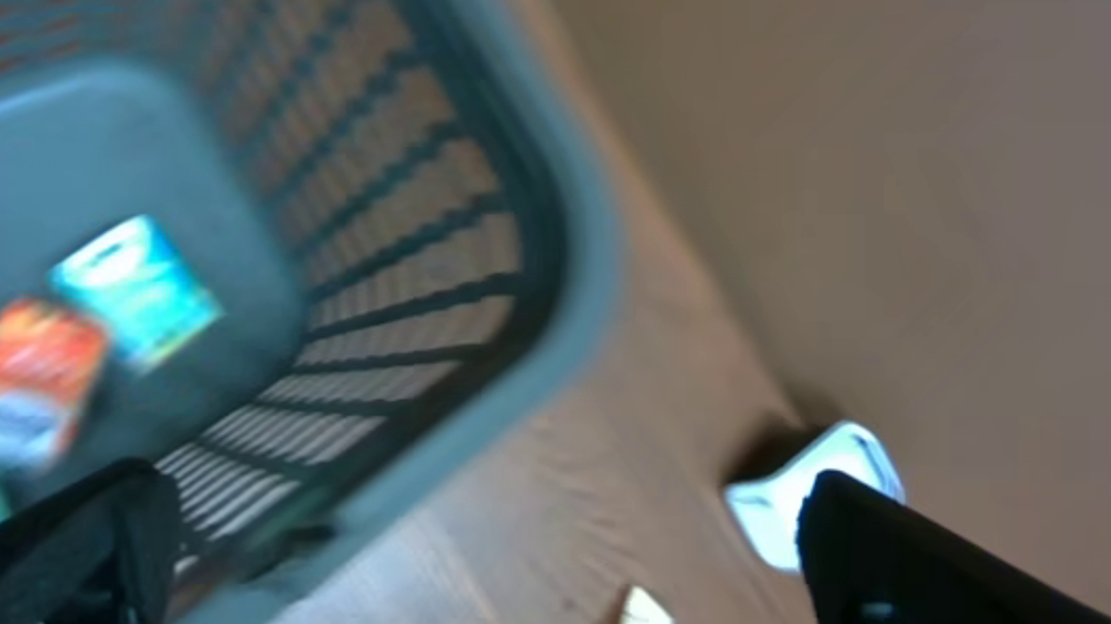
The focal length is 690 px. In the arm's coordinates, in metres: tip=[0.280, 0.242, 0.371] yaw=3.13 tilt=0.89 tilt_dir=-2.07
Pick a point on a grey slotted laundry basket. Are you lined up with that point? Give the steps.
Grey slotted laundry basket: at (217, 55)
Where the gripper would land if lowered straight down: (193, 475)
Error right in the image: about -0.012 m (measured parallel to the ground, though from here the point appears right of the landing spot)
Error up in the image: about 0.229 m
Image right, in the arm's axes = (cos(yaw), sin(yaw)) = (cos(3.13), sin(3.13)) = (-1.000, 0.012)
Image up, in the arm's axes = (-sin(yaw), cos(yaw)) = (-0.012, -1.000)
Move = error right * image right + error up * image up = -0.012 * (-1.000, 0.012) + 0.229 * (-0.012, -1.000) = (0.009, -0.229) m
New position = tip + move = (0.280, 0.242) + (0.009, -0.229) = (0.289, 0.013) m
Length of the move = sqrt(0.009^2 + (-0.229)^2) = 0.229 m
Lined up (within 0.02 m)? 0.229 >= 0.02, so no
